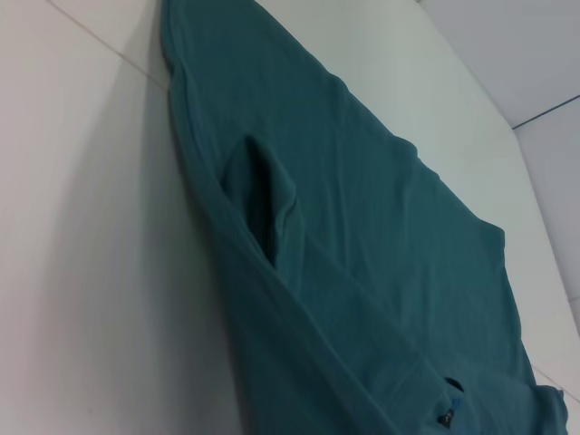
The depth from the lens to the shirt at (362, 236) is 430 millimetres.
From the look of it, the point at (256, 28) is 431 millimetres from the camera.
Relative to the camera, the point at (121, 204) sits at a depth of 262 millimetres.
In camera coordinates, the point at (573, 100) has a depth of 1062 millimetres.
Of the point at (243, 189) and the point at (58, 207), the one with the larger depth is the point at (243, 189).
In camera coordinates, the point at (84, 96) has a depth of 272 millimetres.
